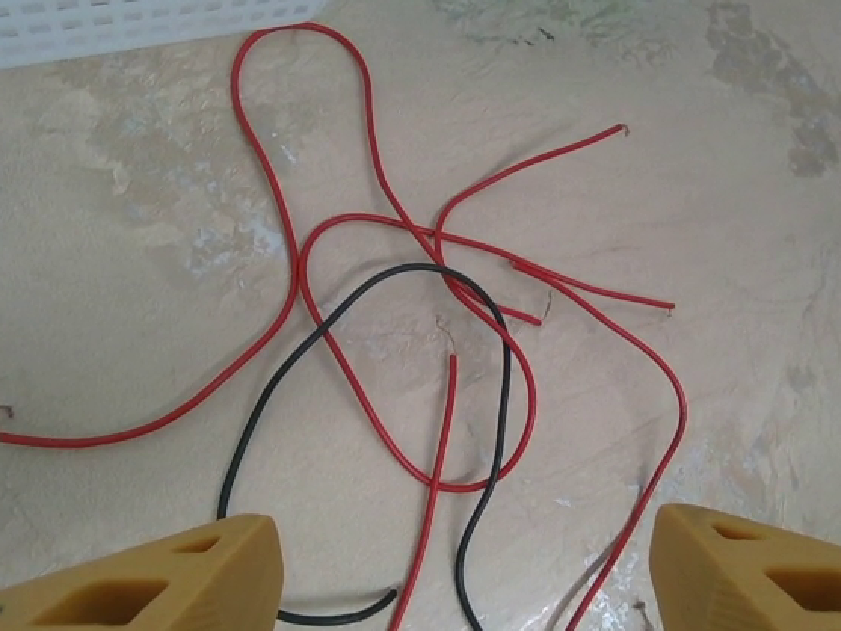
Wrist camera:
> Is the white basket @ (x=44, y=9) left or right of the robot hand? Return JSON.
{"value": "left"}
> What's the tool-frame vertical offset between the gripper's line and the white basket in millimeters? Return JSON. Positive means up.
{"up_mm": 80}
> Would the hand remain short of the white basket following a 400 millimeters forward move along its axis? Return JSON.
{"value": false}
